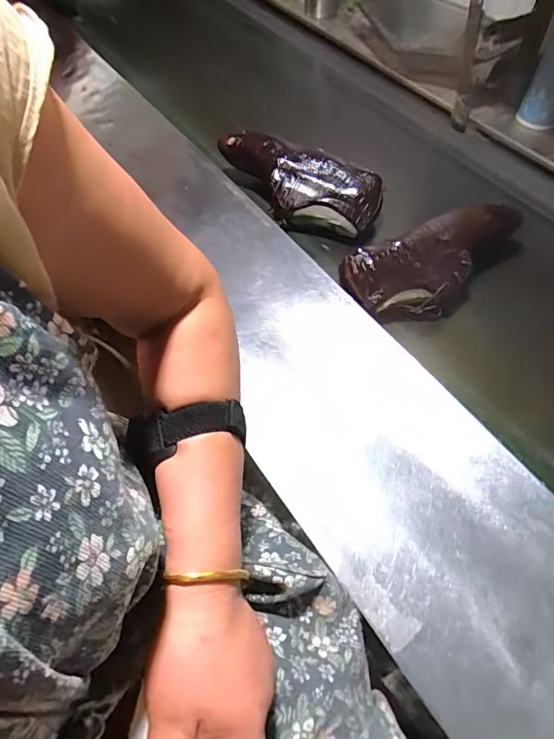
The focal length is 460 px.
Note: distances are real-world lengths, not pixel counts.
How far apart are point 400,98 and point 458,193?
0.771ft

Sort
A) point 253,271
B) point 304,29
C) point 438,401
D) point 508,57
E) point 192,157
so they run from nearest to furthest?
point 438,401 < point 253,271 < point 192,157 < point 508,57 < point 304,29

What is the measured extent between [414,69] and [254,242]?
0.553 meters

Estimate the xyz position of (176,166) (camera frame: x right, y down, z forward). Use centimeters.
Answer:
(-16.7, -33.6, 76.1)

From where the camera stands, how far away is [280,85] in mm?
1020

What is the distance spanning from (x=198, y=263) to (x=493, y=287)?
50.4cm

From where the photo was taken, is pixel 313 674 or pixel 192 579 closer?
pixel 192 579

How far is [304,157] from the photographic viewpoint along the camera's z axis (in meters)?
0.690

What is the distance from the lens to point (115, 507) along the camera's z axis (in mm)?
216

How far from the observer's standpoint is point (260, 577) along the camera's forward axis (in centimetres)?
34.6

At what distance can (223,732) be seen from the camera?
0.859ft

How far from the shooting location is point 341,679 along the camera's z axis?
33.6cm

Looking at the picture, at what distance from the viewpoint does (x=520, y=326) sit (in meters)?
0.633

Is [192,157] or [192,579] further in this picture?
[192,157]

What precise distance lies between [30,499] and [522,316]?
0.649 metres

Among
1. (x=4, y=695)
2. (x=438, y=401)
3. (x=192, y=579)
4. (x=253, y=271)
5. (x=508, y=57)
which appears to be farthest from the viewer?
(x=508, y=57)

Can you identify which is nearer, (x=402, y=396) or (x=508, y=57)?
(x=402, y=396)

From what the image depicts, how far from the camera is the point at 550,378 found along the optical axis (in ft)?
1.950

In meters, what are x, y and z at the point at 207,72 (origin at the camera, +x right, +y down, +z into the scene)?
(-0.168, -0.719, 1.114)

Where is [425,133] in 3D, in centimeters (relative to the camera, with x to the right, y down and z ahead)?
(28.1, -44.7, 87.0)

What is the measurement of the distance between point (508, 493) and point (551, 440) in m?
0.142

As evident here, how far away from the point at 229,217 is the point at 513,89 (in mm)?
622

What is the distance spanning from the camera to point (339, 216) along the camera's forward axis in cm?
68.3
